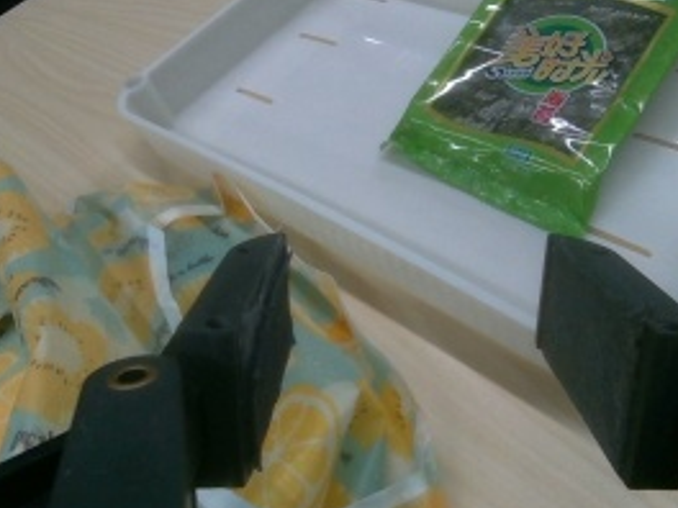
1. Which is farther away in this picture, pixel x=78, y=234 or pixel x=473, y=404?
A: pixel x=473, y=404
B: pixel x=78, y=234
B
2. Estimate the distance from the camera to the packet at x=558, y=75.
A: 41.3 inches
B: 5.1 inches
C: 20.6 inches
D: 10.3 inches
D
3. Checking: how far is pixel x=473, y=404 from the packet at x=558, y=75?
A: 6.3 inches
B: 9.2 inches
A
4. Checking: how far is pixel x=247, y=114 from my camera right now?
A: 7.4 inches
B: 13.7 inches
B
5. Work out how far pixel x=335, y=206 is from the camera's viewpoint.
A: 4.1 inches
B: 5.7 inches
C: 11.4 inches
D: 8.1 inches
C
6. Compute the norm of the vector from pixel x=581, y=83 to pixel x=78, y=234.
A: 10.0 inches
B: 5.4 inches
A
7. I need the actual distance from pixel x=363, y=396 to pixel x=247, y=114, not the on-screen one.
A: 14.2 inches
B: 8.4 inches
B
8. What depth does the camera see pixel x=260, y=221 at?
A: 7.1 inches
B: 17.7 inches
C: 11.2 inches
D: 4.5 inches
C
